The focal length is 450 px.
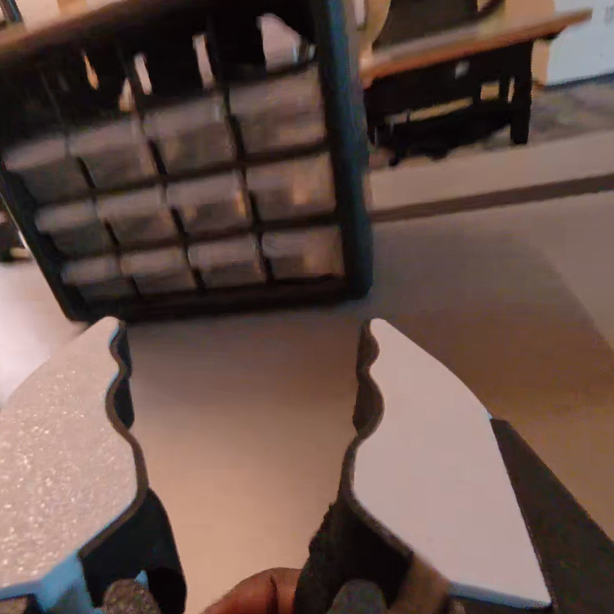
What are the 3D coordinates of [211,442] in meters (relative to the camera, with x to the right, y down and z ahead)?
(-0.054, 0.075, 0.235)

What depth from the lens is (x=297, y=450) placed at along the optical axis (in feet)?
0.726

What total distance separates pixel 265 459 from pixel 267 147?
19.5 cm

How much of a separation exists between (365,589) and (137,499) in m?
0.036

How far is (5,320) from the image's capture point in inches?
17.10

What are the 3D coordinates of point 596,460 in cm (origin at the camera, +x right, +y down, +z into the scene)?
(11.4, 6.4, 19.6)

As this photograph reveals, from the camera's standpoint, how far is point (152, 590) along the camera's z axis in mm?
159

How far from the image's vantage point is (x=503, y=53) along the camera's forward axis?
160.0 centimetres

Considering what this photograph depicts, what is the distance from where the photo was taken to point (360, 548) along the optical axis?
0.070 metres

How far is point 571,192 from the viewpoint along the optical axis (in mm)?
448

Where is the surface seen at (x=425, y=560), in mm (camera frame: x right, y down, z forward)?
(16, 37, 64)

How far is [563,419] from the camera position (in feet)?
0.713

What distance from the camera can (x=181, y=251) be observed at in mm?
340

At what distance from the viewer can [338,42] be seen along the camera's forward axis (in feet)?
0.857
